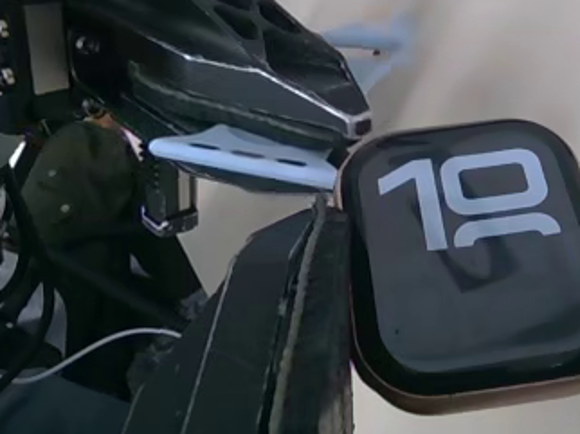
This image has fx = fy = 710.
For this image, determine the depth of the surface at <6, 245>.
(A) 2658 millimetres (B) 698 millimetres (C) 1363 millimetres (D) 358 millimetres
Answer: (D) 358 millimetres
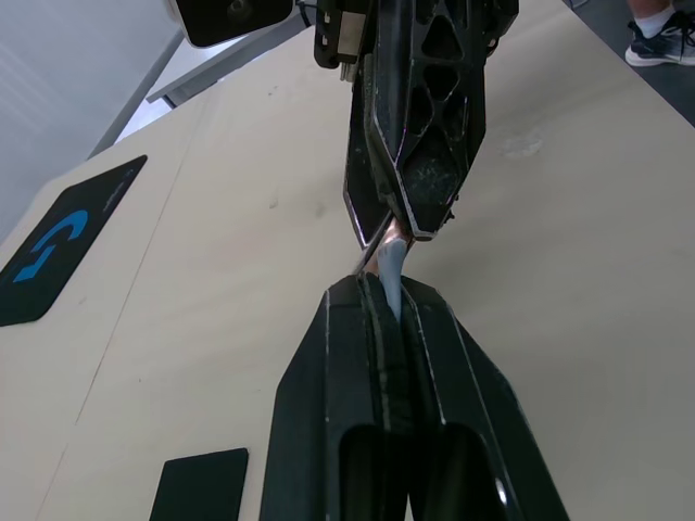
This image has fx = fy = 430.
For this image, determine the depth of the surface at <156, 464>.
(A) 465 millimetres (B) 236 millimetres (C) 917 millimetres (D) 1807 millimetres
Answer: (B) 236 millimetres
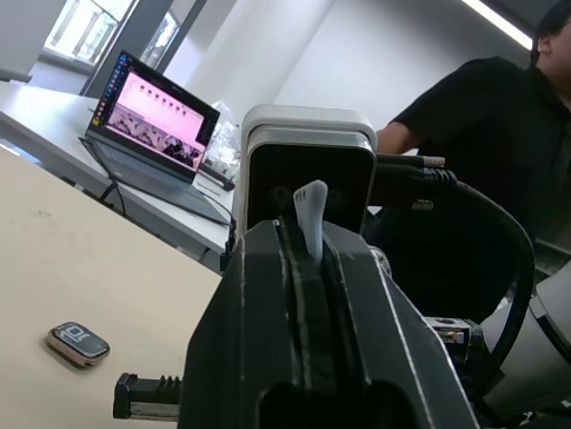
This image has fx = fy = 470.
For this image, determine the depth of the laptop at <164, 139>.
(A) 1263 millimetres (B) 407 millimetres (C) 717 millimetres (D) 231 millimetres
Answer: (A) 1263 millimetres
